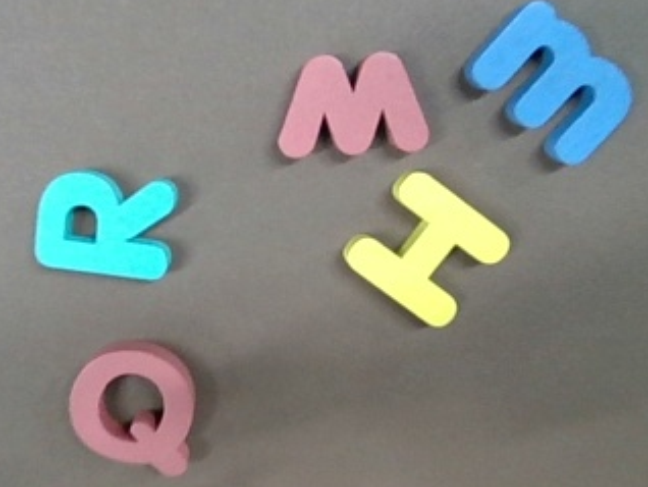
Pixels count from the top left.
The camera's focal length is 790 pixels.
- range to pixel (506, 349): 21.7 centimeters
- line length pixel (404, 86) to pixel (37, 426): 13.2 centimeters
- farther from camera (pixel (585, 278) vs pixel (15, 13)): Pixel (585, 278)
